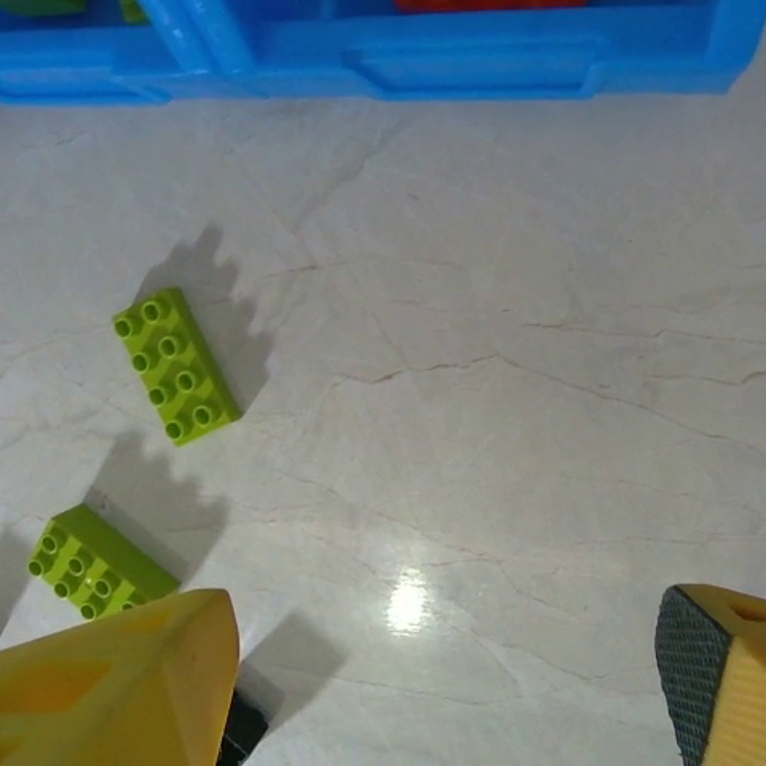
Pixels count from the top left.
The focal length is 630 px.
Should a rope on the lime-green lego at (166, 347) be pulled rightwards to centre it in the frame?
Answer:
Yes.
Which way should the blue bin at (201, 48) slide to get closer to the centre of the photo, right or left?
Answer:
Right.
